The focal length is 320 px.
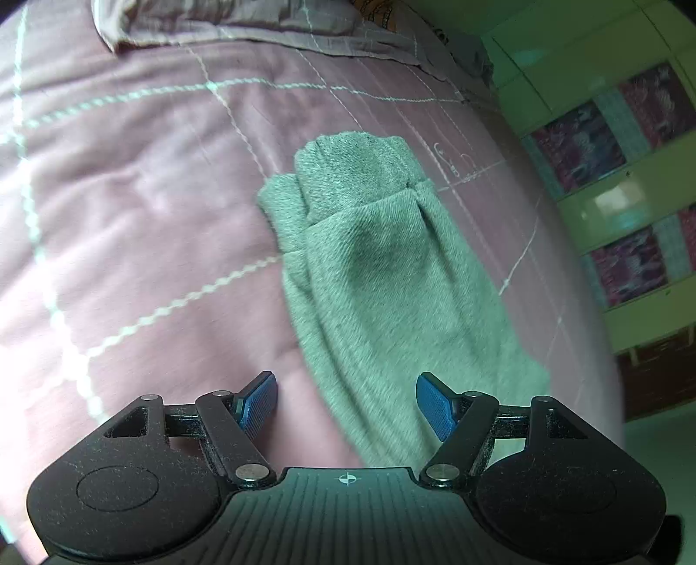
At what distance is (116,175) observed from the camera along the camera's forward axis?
14.5 cm

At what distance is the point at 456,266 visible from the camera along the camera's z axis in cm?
22.2

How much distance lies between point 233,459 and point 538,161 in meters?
1.966

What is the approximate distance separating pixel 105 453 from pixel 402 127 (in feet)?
1.337

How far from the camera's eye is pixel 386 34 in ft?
1.369

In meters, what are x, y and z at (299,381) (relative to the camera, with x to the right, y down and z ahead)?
(-0.028, 0.046, 0.174)

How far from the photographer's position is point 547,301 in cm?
48.0

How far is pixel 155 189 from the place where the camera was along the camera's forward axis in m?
0.159

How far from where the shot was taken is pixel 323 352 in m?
0.174

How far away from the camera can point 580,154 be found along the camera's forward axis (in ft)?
4.282

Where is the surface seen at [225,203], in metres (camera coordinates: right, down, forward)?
(-0.076, -0.059, 0.185)

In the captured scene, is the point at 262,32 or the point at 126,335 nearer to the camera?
the point at 126,335

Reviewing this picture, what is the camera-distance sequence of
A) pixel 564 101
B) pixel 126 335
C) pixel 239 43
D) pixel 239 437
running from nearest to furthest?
pixel 239 437, pixel 126 335, pixel 239 43, pixel 564 101

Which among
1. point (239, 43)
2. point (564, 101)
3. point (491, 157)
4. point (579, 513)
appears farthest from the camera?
point (564, 101)

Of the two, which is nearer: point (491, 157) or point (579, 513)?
point (579, 513)

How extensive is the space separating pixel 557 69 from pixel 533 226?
55.76 inches

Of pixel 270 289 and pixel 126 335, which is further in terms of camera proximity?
pixel 270 289

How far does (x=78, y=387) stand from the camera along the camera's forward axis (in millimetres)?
103

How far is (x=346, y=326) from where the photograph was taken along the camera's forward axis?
170mm

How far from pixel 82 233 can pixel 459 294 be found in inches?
9.54

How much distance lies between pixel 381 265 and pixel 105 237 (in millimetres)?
161

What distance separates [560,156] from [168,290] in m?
1.937

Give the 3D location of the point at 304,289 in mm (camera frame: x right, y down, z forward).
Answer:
(-25, -6, 184)
